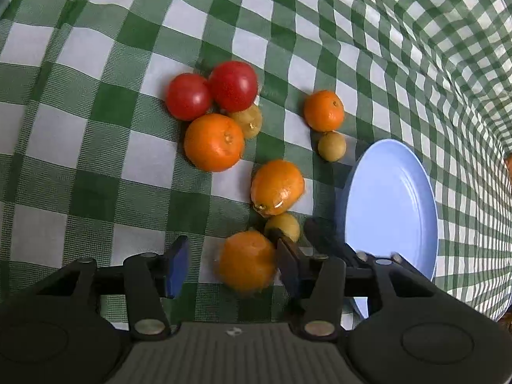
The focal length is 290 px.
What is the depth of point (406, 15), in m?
0.418
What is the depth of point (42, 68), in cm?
14.3
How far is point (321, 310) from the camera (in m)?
0.066
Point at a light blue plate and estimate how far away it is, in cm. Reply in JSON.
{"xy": [391, 208], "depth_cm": 29.4}
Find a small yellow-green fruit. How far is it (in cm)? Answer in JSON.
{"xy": [283, 226], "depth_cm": 19.6}
